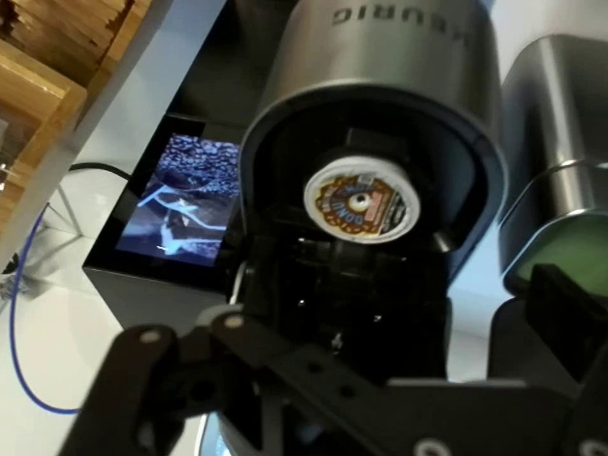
the spot at pixel [536, 28] vs the spot at pixel [71, 372] closest: The spot at pixel [536, 28].
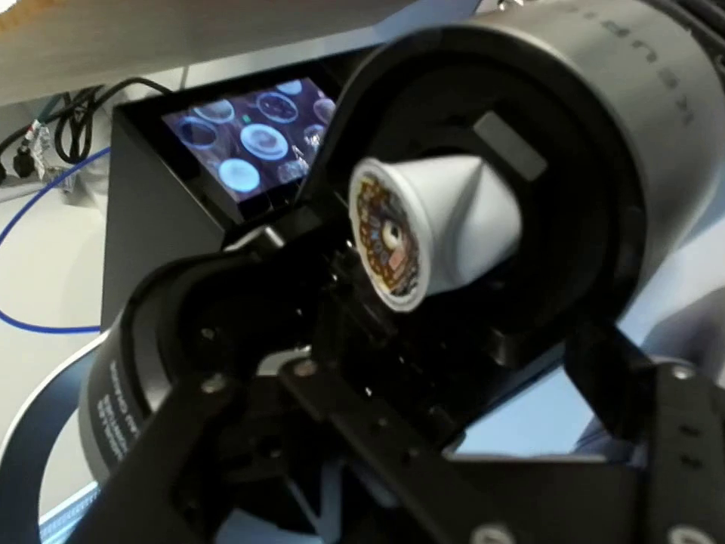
the spot at pixel [613, 413] vs the spot at pixel [592, 433] closest: The spot at pixel [613, 413].
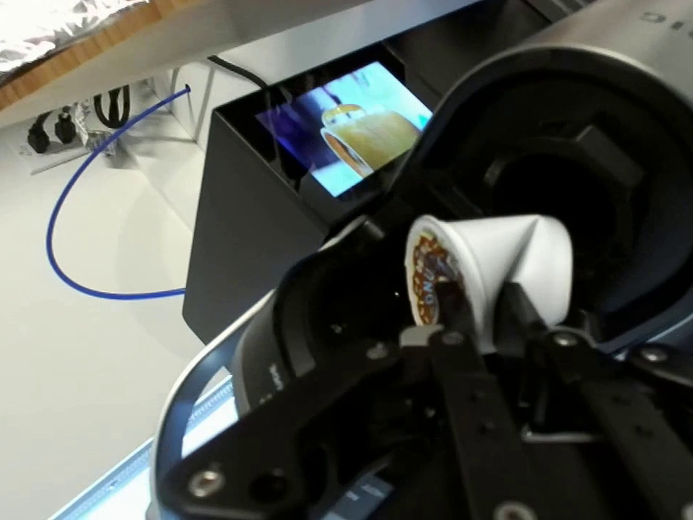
the spot at pixel [478, 474] vs the spot at pixel [137, 267] closest: The spot at pixel [478, 474].
